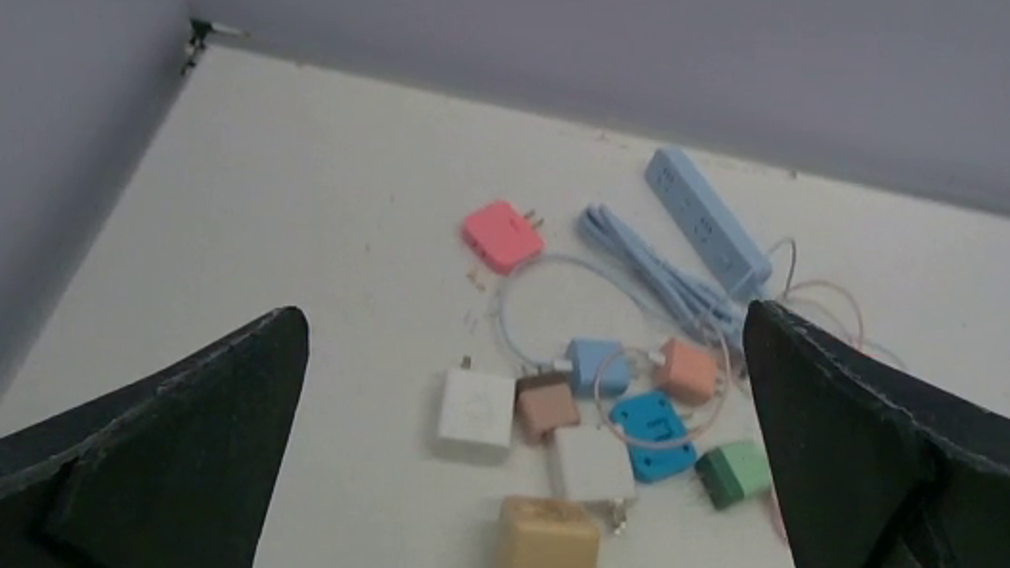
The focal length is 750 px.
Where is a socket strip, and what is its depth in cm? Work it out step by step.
Location: (691, 199)
Endpoints: (688, 238), (728, 209)
Apparent span = sqrt((728 - 688)^2 + (238 - 209)^2) = 49 px
Actual span: about 4.9 cm
Depth = focal length * actual span / apparent span = 750 * 4.9 / 49 = 75.0 cm
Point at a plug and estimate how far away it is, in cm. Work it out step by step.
Location: (592, 473)
Endpoints: (556, 486), (632, 473)
Apparent span = sqrt((632 - 556)^2 + (486 - 473)^2) = 77 px
Actual span: about 5.6 cm
Depth = focal length * actual span / apparent span = 750 * 5.6 / 77 = 54.5 cm
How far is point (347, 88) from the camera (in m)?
0.76
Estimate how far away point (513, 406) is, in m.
0.57
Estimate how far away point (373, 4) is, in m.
0.77
